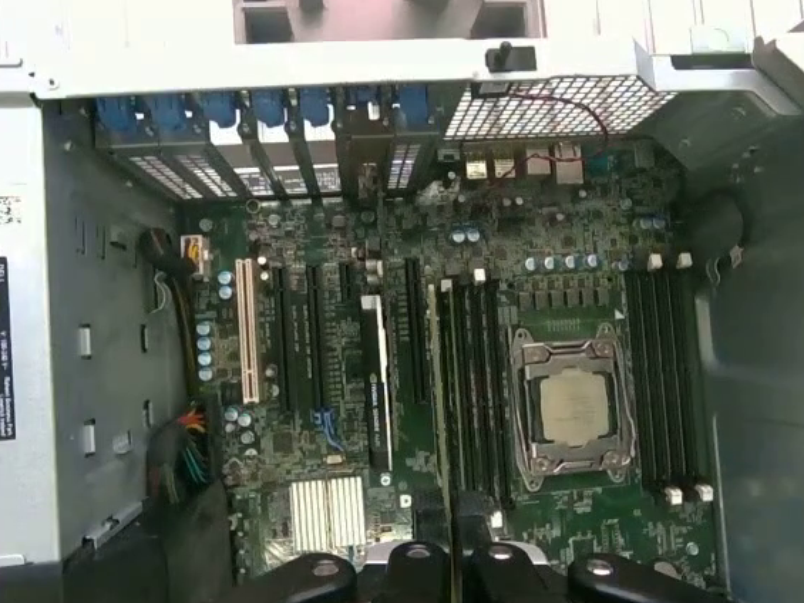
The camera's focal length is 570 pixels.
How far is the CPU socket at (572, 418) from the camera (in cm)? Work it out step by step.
Real span: about 8.2 cm
Endpoints: (567, 342), (577, 471)
Apparent span = sqrt((577 - 567)^2 + (471 - 342)^2) = 129 px
Distance from the camera = focal length * real span / apparent span = 570 * 8.2 / 129 = 36.2 cm
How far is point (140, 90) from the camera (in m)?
0.200
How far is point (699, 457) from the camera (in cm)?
36.6
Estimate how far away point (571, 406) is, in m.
0.354
